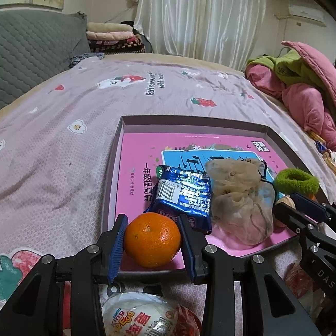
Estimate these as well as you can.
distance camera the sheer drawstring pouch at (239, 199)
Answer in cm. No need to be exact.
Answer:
About 13 centimeters.
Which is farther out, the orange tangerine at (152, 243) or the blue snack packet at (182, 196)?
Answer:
The blue snack packet is further away.
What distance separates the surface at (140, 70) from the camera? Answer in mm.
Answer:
Depth: 570 millimeters.
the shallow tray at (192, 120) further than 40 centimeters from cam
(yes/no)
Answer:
No.
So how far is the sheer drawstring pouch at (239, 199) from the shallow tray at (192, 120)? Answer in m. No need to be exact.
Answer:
Somewhere around 0.18 meters.
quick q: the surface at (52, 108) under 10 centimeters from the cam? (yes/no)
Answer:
No.
